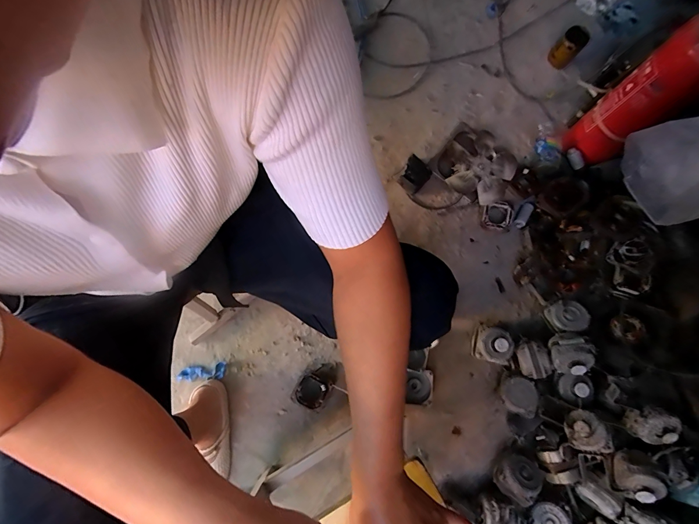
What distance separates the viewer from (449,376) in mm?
836

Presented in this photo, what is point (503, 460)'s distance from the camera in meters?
0.743

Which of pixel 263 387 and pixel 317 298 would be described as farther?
pixel 263 387

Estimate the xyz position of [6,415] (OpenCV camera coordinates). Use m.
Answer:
(-0.265, 0.118, 0.259)

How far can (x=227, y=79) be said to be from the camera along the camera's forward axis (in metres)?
0.178

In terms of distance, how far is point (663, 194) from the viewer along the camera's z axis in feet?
1.424

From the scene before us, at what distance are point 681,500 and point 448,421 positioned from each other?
503 millimetres

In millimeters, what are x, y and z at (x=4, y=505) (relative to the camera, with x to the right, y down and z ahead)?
(-339, 240, 331)

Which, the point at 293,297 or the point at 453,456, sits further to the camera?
the point at 453,456

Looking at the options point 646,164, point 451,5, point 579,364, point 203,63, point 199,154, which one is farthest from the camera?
point 451,5

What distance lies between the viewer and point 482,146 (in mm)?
846

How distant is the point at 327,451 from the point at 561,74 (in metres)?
1.183

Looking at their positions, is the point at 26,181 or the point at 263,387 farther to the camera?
the point at 263,387

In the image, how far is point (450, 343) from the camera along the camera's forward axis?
0.858 m

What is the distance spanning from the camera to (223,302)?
0.564 m

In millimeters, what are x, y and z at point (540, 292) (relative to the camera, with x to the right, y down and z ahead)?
(485, 78, 854)

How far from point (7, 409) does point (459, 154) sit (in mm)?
869

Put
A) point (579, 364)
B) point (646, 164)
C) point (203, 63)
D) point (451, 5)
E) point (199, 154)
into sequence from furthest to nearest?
1. point (451, 5)
2. point (579, 364)
3. point (646, 164)
4. point (199, 154)
5. point (203, 63)

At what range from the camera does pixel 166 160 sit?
22.4cm

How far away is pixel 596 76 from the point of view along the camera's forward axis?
89.9cm

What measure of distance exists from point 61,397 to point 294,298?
251mm

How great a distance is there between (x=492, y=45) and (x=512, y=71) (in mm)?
103

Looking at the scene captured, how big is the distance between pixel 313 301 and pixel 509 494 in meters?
0.646
